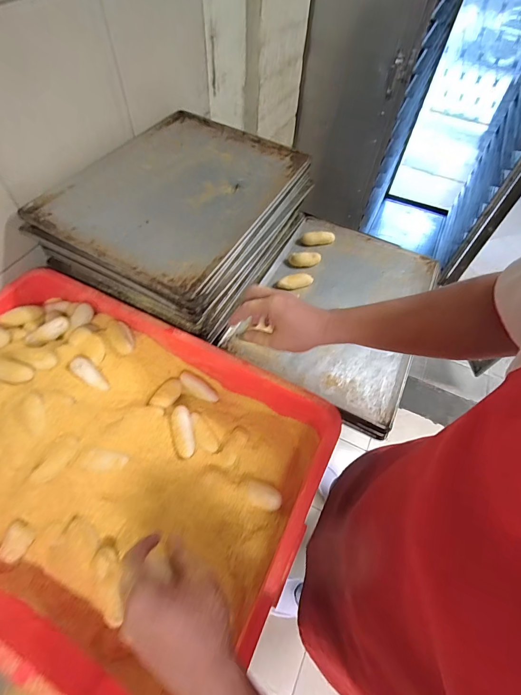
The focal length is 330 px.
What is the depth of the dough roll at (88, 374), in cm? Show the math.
Endpoints: (72, 360), (108, 389)
Actual size ≈ 7.3 cm
Apparent size = √((108 - 72)² + (389 - 360)²) = 46 px
Distance = focal length · actual size / apparent size = 330 · 7.3 / 46 = 52.4 cm
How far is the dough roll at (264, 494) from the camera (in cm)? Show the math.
Endpoints: (246, 487), (281, 505)
Actual size ≈ 5.4 cm
Apparent size = √((281 - 246)² + (505 - 487)²) = 39 px
Distance = focal length · actual size / apparent size = 330 · 5.4 / 39 = 45.7 cm
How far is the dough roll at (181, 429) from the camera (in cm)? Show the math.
Endpoints: (178, 405), (186, 459)
Actual size ≈ 8.4 cm
Apparent size = √((186 - 178)² + (459 - 405)²) = 55 px
Distance = focal length · actual size / apparent size = 330 · 8.4 / 55 = 50.4 cm
